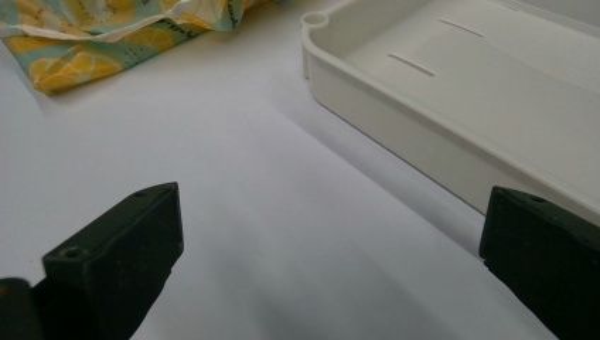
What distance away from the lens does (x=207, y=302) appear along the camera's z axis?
0.122 m

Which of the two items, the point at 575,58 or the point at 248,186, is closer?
the point at 248,186

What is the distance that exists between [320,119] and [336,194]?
5.0cm

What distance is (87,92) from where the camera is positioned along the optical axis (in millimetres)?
197

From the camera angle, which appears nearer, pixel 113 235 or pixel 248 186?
pixel 113 235

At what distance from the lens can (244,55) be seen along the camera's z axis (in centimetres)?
21.5

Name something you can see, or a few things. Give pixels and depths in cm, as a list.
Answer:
- white tray [453,133]: 12.2 cm

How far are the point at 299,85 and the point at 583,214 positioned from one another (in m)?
0.149

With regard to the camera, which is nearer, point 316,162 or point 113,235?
point 113,235

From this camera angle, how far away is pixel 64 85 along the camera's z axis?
0.623 feet

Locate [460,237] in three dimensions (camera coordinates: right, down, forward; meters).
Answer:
(0.070, 0.029, 0.133)

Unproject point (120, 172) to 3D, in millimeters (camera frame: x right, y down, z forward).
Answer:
(-93, 1, 160)

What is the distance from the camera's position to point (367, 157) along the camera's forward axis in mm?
160

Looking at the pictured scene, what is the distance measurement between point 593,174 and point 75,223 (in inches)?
9.87

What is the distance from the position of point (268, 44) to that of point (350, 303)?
181mm

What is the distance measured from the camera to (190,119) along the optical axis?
0.593 feet

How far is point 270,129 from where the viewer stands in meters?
0.174

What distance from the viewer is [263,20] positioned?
0.241 meters
